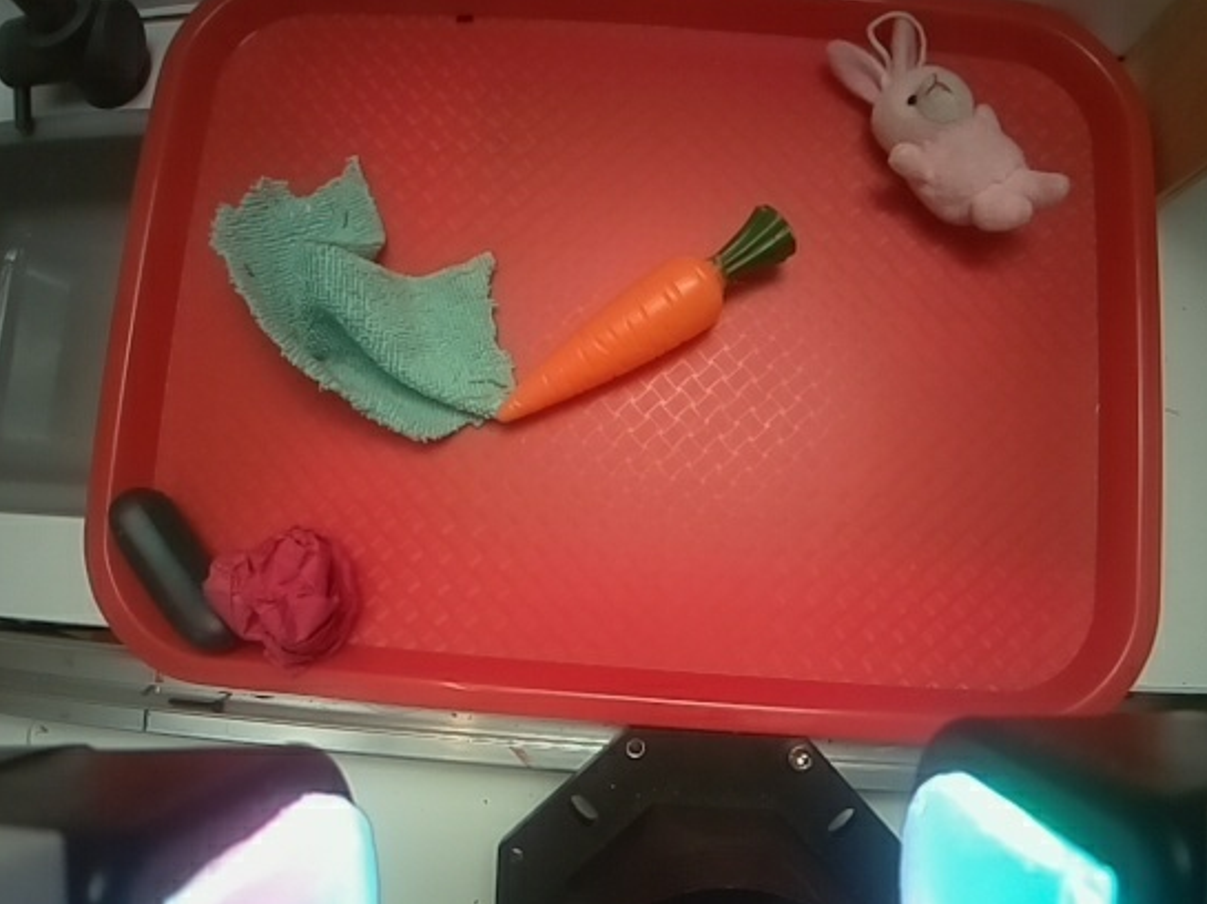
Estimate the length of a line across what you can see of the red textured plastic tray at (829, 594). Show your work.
True size ≈ 42.1 cm
Opposite edges: (115, 313), (1157, 376)
Apparent size = √((1157 - 115)² + (376 - 313)²) = 1044 px
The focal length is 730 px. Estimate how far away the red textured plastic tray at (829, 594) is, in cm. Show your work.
Distance = focal length · true size / apparent size = 730 · 42.1 / 1044 = 29.4 cm
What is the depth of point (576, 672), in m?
0.28
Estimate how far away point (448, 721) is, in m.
0.28
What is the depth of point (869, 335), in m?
0.29
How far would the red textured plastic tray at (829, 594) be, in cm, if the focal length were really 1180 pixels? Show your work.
Distance = focal length · true size / apparent size = 1180 · 42.1 / 1044 = 47.6 cm
